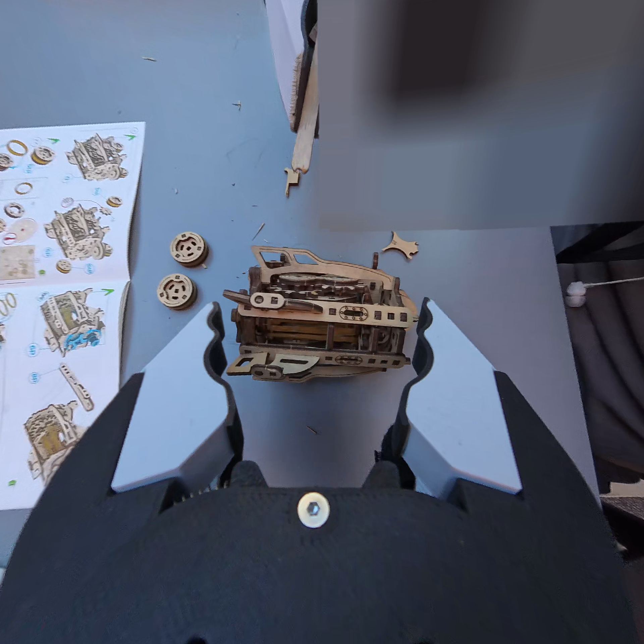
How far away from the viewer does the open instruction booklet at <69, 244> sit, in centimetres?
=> 21.1 cm
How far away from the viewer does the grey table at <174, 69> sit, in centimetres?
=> 25.7 cm
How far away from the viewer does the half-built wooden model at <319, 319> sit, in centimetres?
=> 12.5 cm
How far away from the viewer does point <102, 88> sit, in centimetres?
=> 25.2 cm
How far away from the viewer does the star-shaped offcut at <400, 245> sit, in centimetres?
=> 21.3 cm
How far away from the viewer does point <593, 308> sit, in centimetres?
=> 21.6 cm
